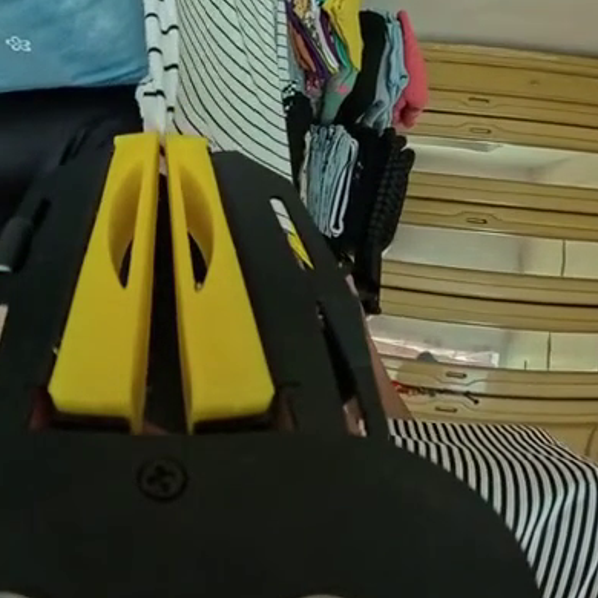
<question>Tell me the distance from the viewpoint to the spot at (325, 129).
(1) 3.60 m
(2) 2.19 m</question>
<answer>2</answer>
<question>How much distance separates the camera from the spot at (397, 364)?
(1) 2.88 m
(2) 1.41 m</question>
<answer>1</answer>
<question>In this picture, how far from the camera is the spot at (177, 505)?
(1) 0.06 m
(2) 0.03 m
(3) 0.01 m</question>
<answer>1</answer>
<question>How far is the spot at (29, 160) to the spot at (511, 216)?
(1) 5.67 m
(2) 10.95 m
(3) 2.94 m</question>
<answer>3</answer>
<question>What is the distance between the spot at (325, 129) and the spot at (397, 364), measured point to point?
(1) 1.06 m
(2) 1.55 m</question>
<answer>2</answer>
